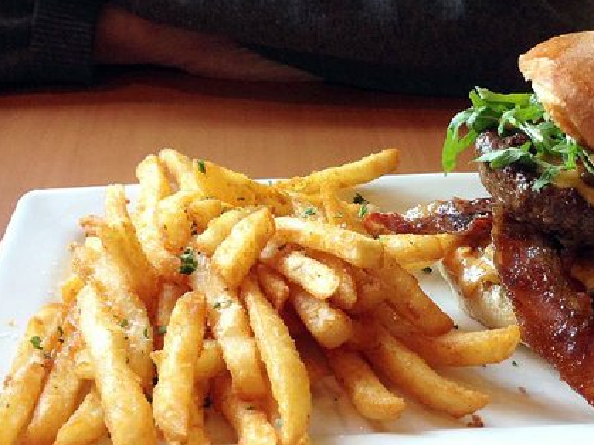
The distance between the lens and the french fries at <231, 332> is 47 cm.
